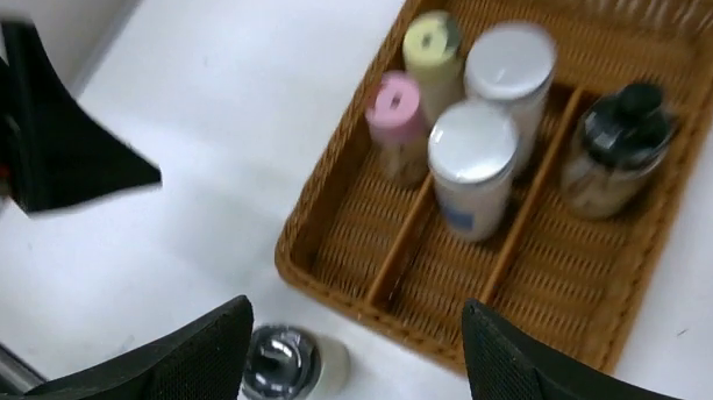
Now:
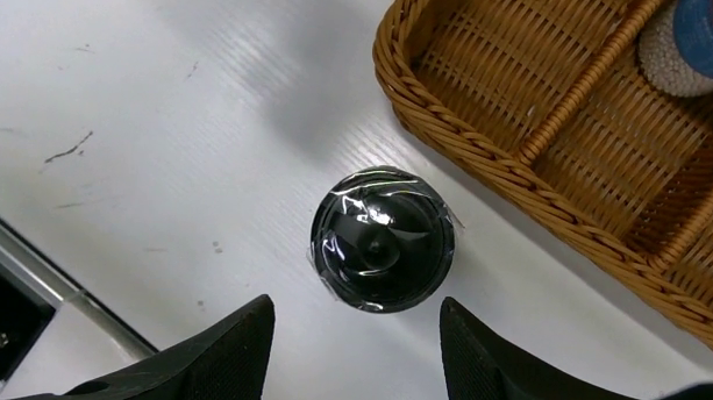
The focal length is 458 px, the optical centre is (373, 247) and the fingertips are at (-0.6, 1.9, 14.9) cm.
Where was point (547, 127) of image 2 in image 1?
[378, 274]
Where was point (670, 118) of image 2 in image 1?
[477, 252]
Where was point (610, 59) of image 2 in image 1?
[410, 221]
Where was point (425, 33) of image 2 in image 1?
[311, 240]
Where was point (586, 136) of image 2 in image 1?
[429, 273]
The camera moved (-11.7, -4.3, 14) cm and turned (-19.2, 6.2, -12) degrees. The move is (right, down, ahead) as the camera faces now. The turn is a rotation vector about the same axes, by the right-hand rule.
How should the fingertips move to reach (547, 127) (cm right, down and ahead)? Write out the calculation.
In image 1: (378, 274)
Lens distortion: small
With the camera's turn undone = (378, 274) rotated by (19.2, -6.2, 12) degrees = (338, 113)
Shift in x = 338 − 547 = -209 px
Pixels from centre = 338 − 373 = -35 px
Depth = (focal length × move right − pixels from centre × move ahead) ÷ shift = (458 × (-11.7) − (-35) × 14) ÷ (-209) = (-5358.6 − (-490)) ÷ (-209) = -4868.6 ÷ (-209) = 23.3 cm
Right of the camera = (x − centre x) × depth ÷ focal length = (547 − 373) × 23.3 ÷ 458 = 8.9 cm
Down from the camera = (y − centre y) × depth ÷ focal length = (127 − 247) × 23.3 ÷ 458 = -6.1 cm
From the fingertips = (right, down, depth) − fingertips = (8.9, -6.1, 23.3) − (-0.6, 1.9, 14.9) = (9.5, -8.0, 8.4) cm
Between the fingers? no
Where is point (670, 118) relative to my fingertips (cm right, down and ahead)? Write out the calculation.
In image 1: (477, 252)
Lens distortion: small
With the camera's turn undone = (477, 252) rotated by (19.2, -6.2, 12) degrees = (443, 113)
Shift in x = 443 − 670 = -227 px
Pixels from centre = 443 − 373 = 70 px
Depth = (focal length × move right − pixels from centre × move ahead) ÷ shift = (458 × (-11.7) − 70 × 14) ÷ (-227) = (-5358.6 − 980) ÷ (-227) = -6338.6 ÷ (-227) = 27.9 cm
Right of the camera ≈ 18.4 cm
Down from the camera ≈ -8.0 cm
From the fingertips = (right, down, depth) − fingertips = (18.4, -8.0, 27.9) − (-0.6, 1.9, 14.9) = (19.0, -9.9, 13.0) cm
Between the fingers? no
